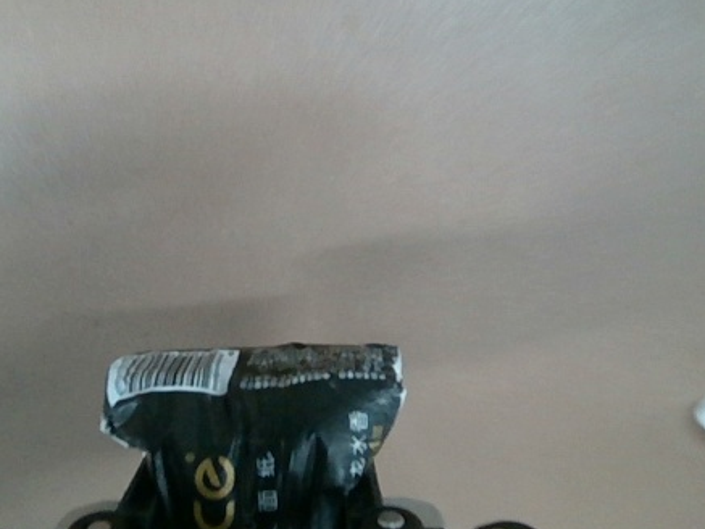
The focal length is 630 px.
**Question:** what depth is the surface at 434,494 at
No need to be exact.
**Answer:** The surface at 434,494 sits about 26 cm away.

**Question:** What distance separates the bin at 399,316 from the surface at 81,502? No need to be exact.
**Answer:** This photo doesn't show any bin.

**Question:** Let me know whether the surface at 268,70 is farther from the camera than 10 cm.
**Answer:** Yes

